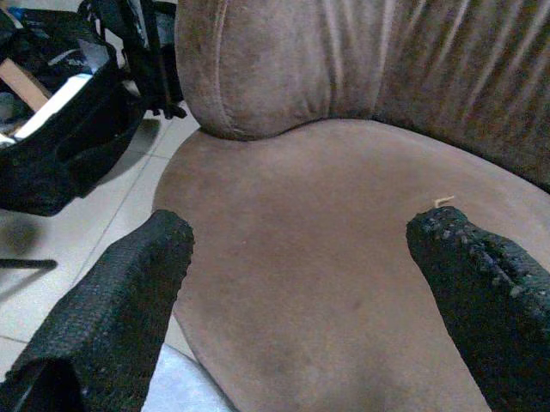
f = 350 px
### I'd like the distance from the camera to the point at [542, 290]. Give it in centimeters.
approx. 6.2 centimeters

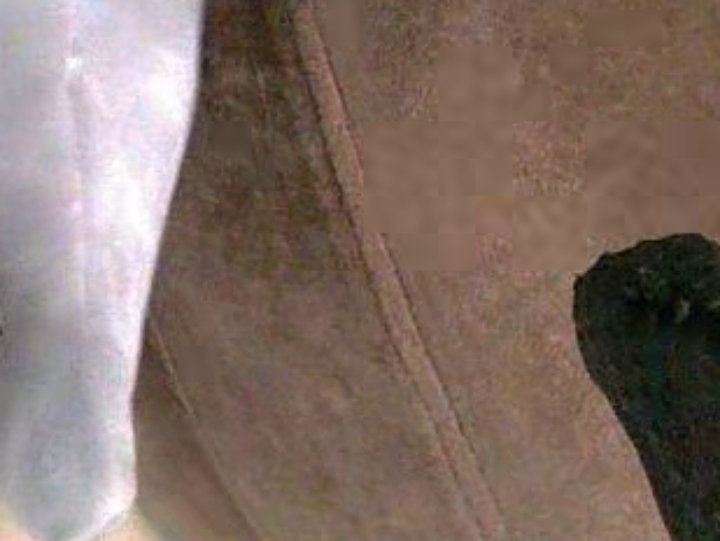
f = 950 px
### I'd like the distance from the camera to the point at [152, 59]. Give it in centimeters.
approx. 13.2 centimeters

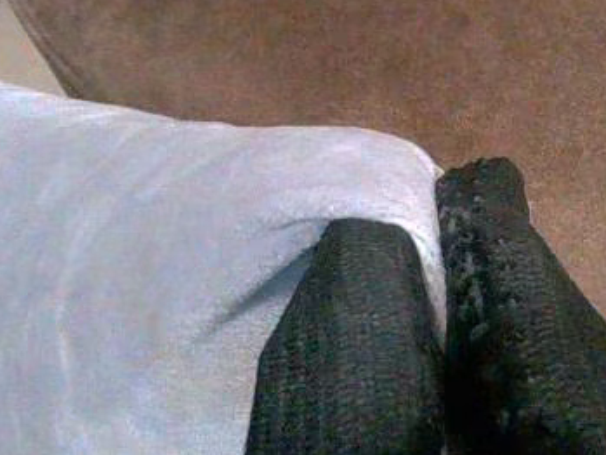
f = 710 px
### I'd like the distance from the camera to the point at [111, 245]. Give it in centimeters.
approx. 13.1 centimeters

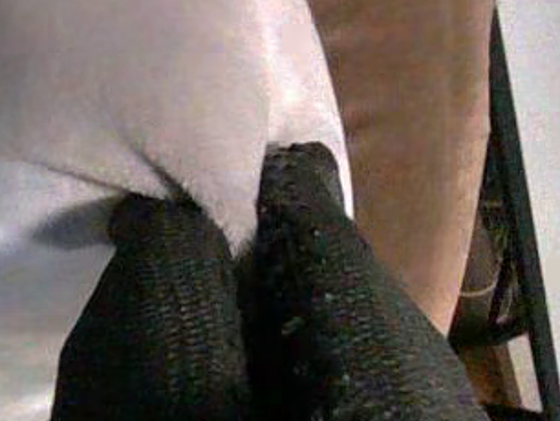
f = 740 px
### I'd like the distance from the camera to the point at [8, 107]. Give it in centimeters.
approx. 8.4 centimeters

